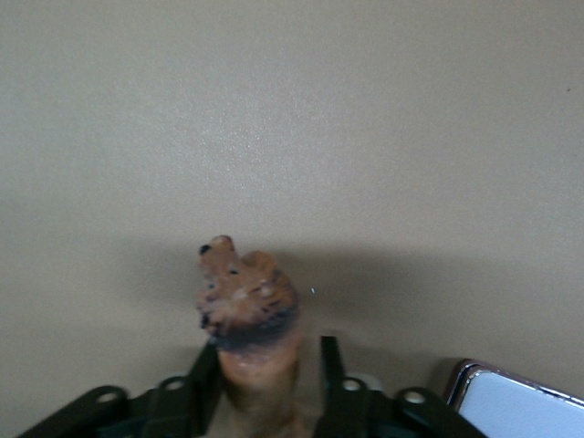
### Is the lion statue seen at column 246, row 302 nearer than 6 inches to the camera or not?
yes

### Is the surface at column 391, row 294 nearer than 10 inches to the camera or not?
yes

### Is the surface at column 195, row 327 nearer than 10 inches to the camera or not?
yes

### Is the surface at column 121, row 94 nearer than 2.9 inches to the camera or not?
no

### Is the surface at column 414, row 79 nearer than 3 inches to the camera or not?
no

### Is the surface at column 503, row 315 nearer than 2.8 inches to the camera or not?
no

